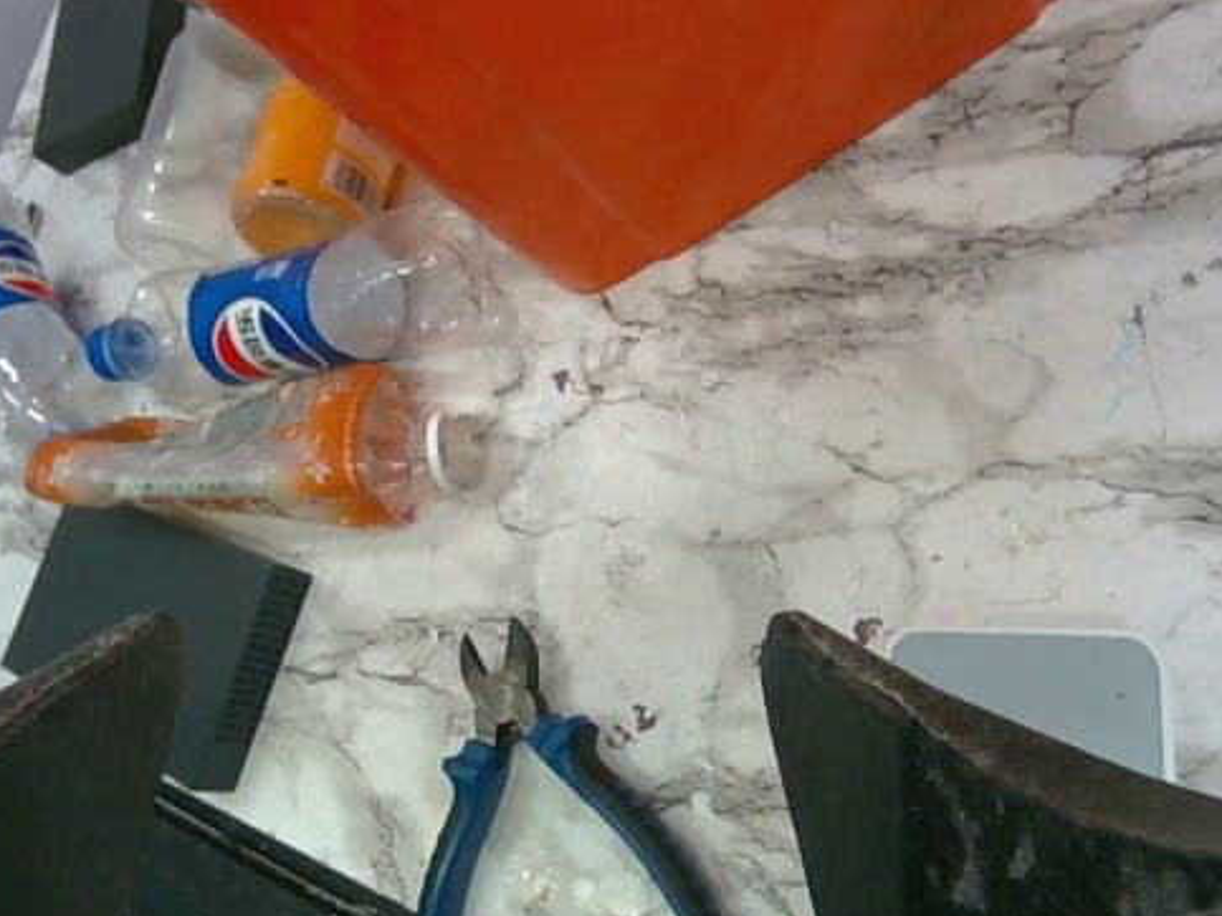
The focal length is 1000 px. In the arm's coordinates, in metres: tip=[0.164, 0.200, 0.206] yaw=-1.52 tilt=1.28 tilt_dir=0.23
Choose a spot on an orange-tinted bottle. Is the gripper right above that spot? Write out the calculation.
Orange-tinted bottle: at (337, 446)
Going straight down, the gripper lands at: (822, 760)
Offset right in the picture: about -0.152 m
Offset up in the picture: about 0.123 m
Picture right, in the arm's axes = (cos(yaw), sin(yaw)) = (cos(-1.52), sin(-1.52)) = (0.051, -0.999)
Picture up, in the arm's axes = (-sin(yaw), cos(yaw)) = (0.999, 0.051)
Move = offset right * picture right + offset up * picture up = -0.152 * (0.051, -0.999) + 0.123 * (0.999, 0.051) = (0.115, 0.158) m
Target = tip + move = (0.164, 0.200) + (0.115, 0.158) = (0.279, 0.358) m
Distance to move = sqrt(0.115^2 + 0.158^2) = 0.195 m
Lined up (within 0.02 m)? 0.195 >= 0.02, so no
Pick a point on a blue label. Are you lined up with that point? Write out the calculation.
Blue label: at (254, 332)
Going straight down, the gripper lands at: (822, 760)
Offset right in the picture: about -0.195 m
Offset up in the picture: about 0.182 m
Picture right, in the arm's axes = (cos(yaw), sin(yaw)) = (cos(-1.52), sin(-1.52)) = (0.051, -0.999)
Picture up, in the arm's axes = (-sin(yaw), cos(yaw)) = (0.999, 0.051)
Move = offset right * picture right + offset up * picture up = -0.195 * (0.051, -0.999) + 0.182 * (0.999, 0.051) = (0.172, 0.204) m
Target = tip + move = (0.164, 0.200) + (0.172, 0.204) = (0.336, 0.404) m
Distance to move = sqrt(0.172^2 + 0.204^2) = 0.267 m
Lined up (within 0.02 m)? 0.267 >= 0.02, so no
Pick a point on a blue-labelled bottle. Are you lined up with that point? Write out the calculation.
Blue-labelled bottle: at (388, 289)
Going straight down, the gripper lands at: (822, 760)
Offset right in the picture: about -0.128 m
Offset up in the picture: about 0.183 m
Picture right, in the arm's axes = (cos(yaw), sin(yaw)) = (cos(-1.52), sin(-1.52)) = (0.051, -0.999)
Picture up, in the arm's axes = (-sin(yaw), cos(yaw)) = (0.999, 0.051)
Move = offset right * picture right + offset up * picture up = -0.128 * (0.051, -0.999) + 0.183 * (0.999, 0.051) = (0.176, 0.137) m
Target = tip + move = (0.164, 0.200) + (0.176, 0.137) = (0.340, 0.337) m
Distance to move = sqrt(0.176^2 + 0.137^2) = 0.223 m
Lined up (within 0.02 m)? 0.223 >= 0.02, so no
